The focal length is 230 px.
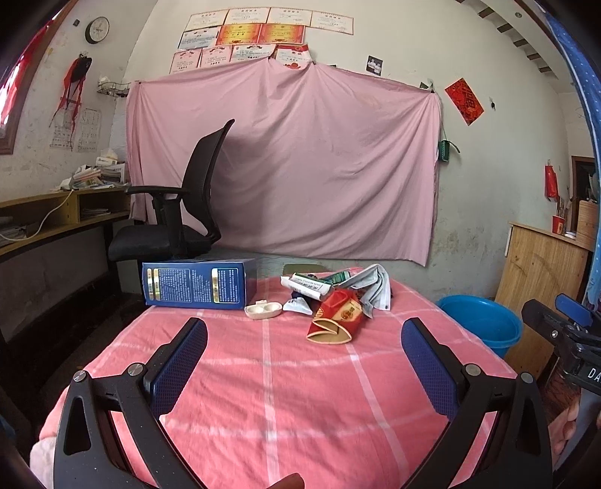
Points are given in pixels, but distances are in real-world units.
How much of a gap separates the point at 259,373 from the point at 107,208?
3.883 ft

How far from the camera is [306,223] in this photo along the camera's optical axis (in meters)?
1.171

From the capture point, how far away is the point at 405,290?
45.8 centimetres

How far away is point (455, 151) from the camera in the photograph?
3.793 feet

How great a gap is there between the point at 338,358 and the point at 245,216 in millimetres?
999

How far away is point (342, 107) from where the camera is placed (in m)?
1.037

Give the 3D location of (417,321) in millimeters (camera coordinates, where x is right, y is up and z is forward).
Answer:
(56, -33, 97)

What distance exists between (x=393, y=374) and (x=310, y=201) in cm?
101.9

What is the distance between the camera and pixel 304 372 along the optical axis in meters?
0.225

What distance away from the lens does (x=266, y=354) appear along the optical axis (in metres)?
0.247

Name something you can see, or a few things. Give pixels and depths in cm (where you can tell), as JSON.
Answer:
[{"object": "red paper charm", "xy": [464, 101], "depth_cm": 105.8}, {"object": "black office chair", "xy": [180, 210]}, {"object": "clock", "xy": [97, 29]}, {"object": "pink sheet", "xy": [300, 161], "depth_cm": 110.0}, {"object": "table", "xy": [271, 394], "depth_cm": 19.0}, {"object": "wooden desk", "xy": [56, 214]}]

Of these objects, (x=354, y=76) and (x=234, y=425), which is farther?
(x=354, y=76)

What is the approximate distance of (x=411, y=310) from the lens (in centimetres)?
35.6

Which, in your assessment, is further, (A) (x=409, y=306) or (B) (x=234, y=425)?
(A) (x=409, y=306)

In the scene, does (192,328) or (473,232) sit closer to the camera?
(192,328)

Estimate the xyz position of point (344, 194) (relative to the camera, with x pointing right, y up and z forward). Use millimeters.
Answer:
(222, 307, 1149)

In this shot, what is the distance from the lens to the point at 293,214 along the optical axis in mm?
1159

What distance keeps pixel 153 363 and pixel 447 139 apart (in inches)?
65.35
